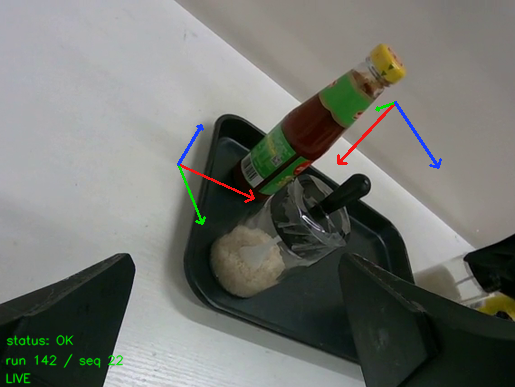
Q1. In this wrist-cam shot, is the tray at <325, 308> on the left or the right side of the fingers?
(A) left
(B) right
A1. B

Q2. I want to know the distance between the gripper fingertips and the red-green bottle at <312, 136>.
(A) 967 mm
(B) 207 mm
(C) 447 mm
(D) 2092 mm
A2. B

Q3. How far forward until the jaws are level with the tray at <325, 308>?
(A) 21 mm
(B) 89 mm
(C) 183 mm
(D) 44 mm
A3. B

